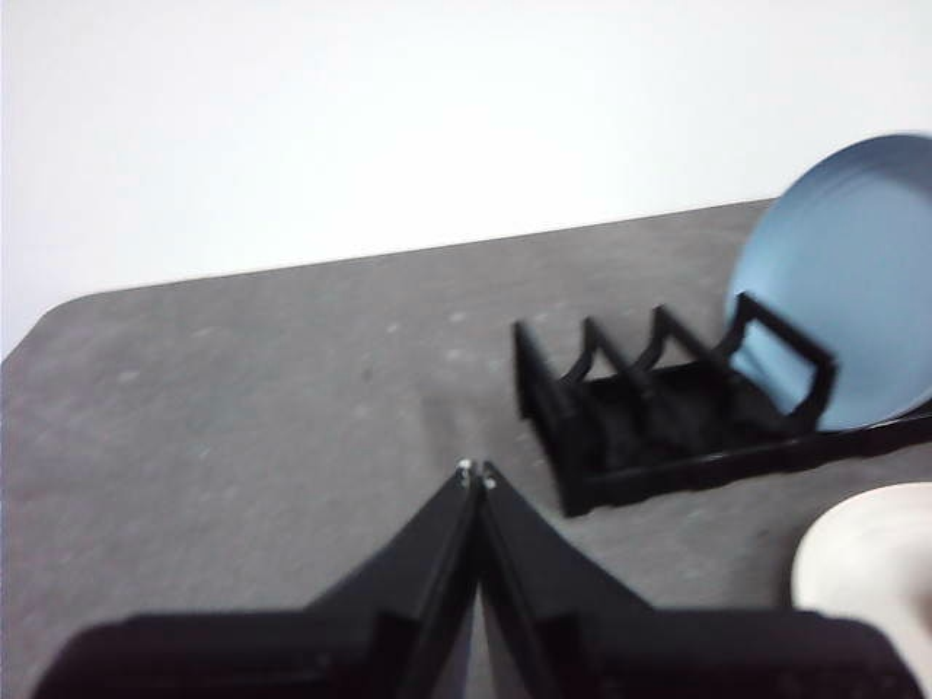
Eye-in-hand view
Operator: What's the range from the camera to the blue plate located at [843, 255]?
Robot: 468 mm
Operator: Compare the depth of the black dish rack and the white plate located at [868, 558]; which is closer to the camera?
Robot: the white plate
